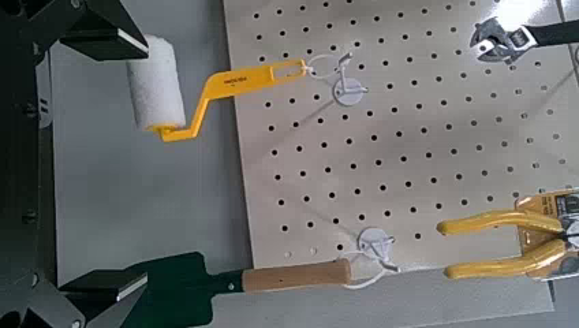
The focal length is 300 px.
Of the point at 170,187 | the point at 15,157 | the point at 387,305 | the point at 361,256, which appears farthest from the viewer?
the point at 170,187

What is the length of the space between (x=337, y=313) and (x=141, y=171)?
0.304 meters

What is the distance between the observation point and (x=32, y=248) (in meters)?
0.068

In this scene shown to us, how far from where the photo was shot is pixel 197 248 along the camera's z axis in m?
0.369

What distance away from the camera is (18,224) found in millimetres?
65

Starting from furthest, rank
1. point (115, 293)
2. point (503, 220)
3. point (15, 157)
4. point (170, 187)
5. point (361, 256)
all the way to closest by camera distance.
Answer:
point (170, 187) → point (361, 256) → point (503, 220) → point (115, 293) → point (15, 157)

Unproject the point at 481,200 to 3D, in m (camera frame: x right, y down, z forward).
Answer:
(0.212, 0.038, 0.327)

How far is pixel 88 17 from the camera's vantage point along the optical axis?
9.9cm

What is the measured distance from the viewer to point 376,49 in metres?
0.352

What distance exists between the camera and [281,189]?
0.340 m

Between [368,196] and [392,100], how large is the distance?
116mm

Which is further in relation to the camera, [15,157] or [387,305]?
[387,305]

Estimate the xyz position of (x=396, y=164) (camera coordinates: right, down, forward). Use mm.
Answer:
(120, -1, 336)

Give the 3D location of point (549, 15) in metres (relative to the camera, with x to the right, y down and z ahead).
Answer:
(0.316, -0.184, 0.359)

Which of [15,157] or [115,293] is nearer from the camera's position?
[15,157]

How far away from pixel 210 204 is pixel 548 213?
33.9 cm

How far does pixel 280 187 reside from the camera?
1.115 feet

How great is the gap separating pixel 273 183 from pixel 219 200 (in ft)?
0.267

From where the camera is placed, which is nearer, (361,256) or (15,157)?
(15,157)

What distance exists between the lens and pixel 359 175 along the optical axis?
13.25 inches

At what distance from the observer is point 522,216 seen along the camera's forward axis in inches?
9.34

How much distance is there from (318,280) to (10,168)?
0.701 ft

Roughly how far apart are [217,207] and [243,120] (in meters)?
0.113
